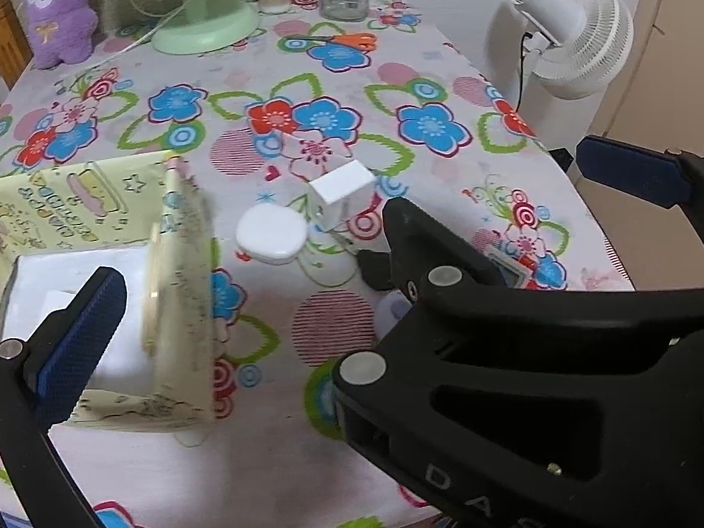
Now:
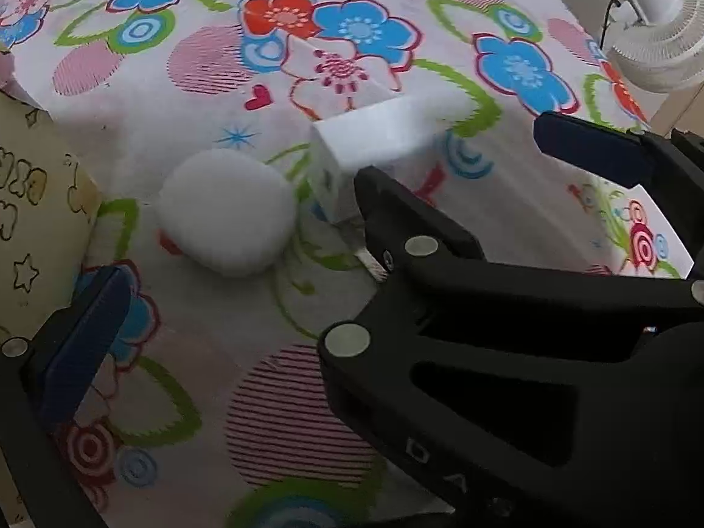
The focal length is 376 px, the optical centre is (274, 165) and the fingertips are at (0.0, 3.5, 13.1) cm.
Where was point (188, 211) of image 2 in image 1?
[254, 235]
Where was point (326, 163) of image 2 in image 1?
[318, 202]
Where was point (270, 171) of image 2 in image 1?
[291, 211]
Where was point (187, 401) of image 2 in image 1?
[270, 331]
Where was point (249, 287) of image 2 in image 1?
[288, 267]
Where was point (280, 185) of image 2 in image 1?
[297, 216]
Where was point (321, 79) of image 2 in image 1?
[305, 157]
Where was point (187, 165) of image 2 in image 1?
[247, 215]
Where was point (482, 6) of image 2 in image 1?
[403, 85]
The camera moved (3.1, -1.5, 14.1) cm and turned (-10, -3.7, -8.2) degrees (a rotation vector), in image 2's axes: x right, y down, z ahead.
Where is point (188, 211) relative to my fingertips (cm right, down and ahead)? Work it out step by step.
Same point in image 1: (254, 235)
Lens distortion: small
With the camera's turn undone = (254, 235) rotated by (10, 3.7, 8.2) degrees = (273, 167)
Disparity in x = 273 - 188 = 85 px
Pixels from centre = 273 - 274 = -1 px
Depth = (focal length * move right - pixels from centre * move ahead) / disparity = (376 * 3.1 - (-1) * 14.1) / 85 = (1165.6 - (-14.1)) / 85 = 1179.7 / 85 = 13.9 cm
Right of the camera = (x - centre x) * depth / focal length = (188 - 274) * 13.9 / 376 = -3.2 cm
Down from the camera = (y - centre y) * depth / focal length = (211 - 165) * 13.9 / 376 = 1.7 cm
From the fingertips = (right, down, depth) - fingertips = (-3.2, 1.7, 13.9) - (0.0, 3.5, 13.1) = (-3.2, -1.8, 0.8) cm
Between the fingers? maybe
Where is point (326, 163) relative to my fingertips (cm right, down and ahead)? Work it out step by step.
Same point in image 1: (318, 202)
Lens distortion: too large to triangulate
Depth by eye ≈ 12.9 cm
Right of the camera = (x - centre x) * depth / focal length = (326 - 274) * 12.9 / 376 = 1.8 cm
Down from the camera = (y - centre y) * depth / focal length = (163 - 165) * 12.9 / 376 = -0.1 cm
From the fingertips = (right, down, depth) - fingertips = (1.8, -0.1, 12.9) - (0.0, 3.5, 13.1) = (1.8, -3.6, -0.2) cm
Between the fingers? no
